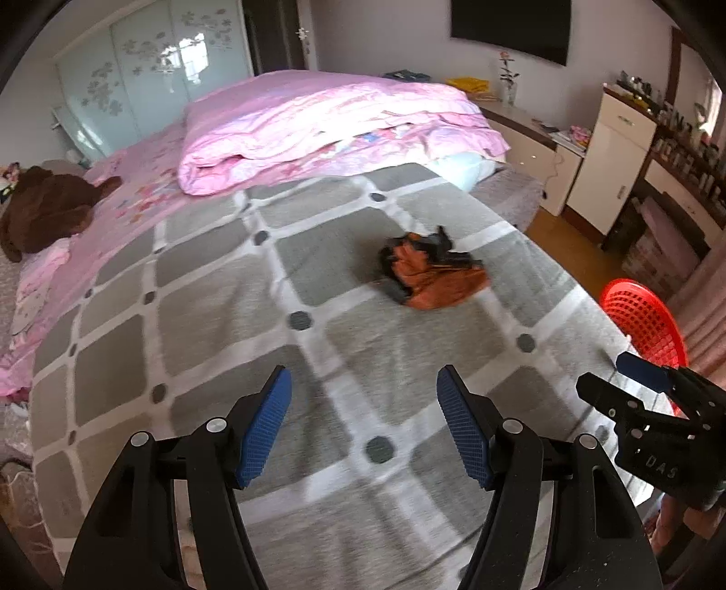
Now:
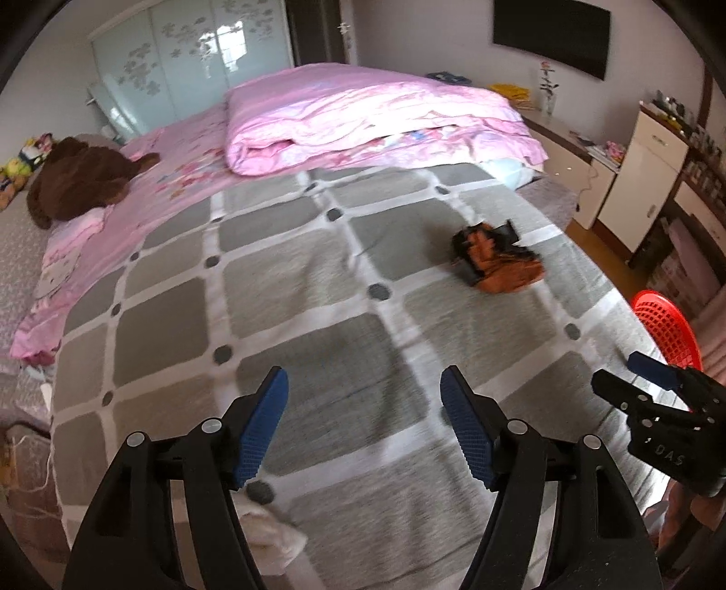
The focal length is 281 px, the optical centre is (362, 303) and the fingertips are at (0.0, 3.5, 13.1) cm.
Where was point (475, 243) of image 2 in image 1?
[401, 258]
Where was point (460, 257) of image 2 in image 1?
[384, 275]
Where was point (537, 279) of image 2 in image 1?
[480, 288]
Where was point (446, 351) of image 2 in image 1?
[371, 382]
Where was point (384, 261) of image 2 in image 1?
[307, 285]
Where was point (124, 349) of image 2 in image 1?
[81, 389]
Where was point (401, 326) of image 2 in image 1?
[322, 356]
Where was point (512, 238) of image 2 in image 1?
[444, 247]
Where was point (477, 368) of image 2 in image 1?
[407, 398]
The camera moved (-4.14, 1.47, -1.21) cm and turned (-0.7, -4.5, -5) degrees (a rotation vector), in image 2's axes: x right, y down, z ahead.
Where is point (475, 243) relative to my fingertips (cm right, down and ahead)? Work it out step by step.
Same point in image 1: (401, 258)
Lens distortion: too large to triangulate
Estimated depth ~ 19.7 cm
Right of the camera ~ 8.5 cm
Down from the camera ~ -4.5 cm
From the fingertips = (right, down, depth) - fingertips = (8.5, -4.5, 19.7) - (0.0, 3.5, 13.1) = (8.5, -8.0, 6.6) cm
Between the fingers? no
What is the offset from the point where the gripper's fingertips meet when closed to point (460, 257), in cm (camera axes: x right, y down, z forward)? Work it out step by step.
Same point in image 1: (384, 275)
Lens distortion: too large to triangulate
Estimated depth ~ 20.2 cm
Right of the camera ~ 7.4 cm
Down from the camera ~ -3.4 cm
From the fingertips = (right, down, depth) - fingertips = (7.4, -3.4, 20.2) - (0.0, 3.5, 13.1) = (7.4, -6.9, 7.1) cm
Between the fingers? no
